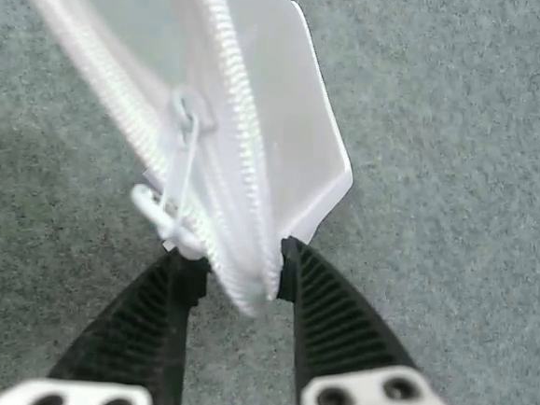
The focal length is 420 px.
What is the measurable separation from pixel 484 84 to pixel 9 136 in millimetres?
321

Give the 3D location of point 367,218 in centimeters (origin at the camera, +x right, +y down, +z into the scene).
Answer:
(6.5, 1.1, 28.3)

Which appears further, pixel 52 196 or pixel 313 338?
pixel 52 196

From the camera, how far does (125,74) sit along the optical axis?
10.4 centimetres

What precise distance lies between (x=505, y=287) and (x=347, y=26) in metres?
0.22

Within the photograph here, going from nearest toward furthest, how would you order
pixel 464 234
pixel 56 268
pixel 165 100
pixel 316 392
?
1. pixel 316 392
2. pixel 165 100
3. pixel 56 268
4. pixel 464 234

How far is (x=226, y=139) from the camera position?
0.11 meters

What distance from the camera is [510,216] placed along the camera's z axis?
0.32 meters

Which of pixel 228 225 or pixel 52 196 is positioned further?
pixel 52 196

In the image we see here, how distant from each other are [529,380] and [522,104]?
20.5cm

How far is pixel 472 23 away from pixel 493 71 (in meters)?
0.04

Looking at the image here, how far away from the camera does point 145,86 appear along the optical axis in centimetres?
10.7

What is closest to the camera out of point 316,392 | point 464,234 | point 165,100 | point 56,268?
point 316,392

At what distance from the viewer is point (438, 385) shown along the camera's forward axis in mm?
287

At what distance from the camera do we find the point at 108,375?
7.9 centimetres

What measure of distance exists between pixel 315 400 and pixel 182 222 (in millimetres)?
57

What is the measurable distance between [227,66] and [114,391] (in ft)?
0.24

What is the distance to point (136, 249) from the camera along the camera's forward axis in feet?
0.80

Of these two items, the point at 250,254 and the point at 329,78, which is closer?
the point at 250,254

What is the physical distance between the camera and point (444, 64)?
312 millimetres

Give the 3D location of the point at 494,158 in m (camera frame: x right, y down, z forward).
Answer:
(0.167, -0.033, 0.318)

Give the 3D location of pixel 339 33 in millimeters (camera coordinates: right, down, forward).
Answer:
(47, -115, 289)

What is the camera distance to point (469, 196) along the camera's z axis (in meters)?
0.31
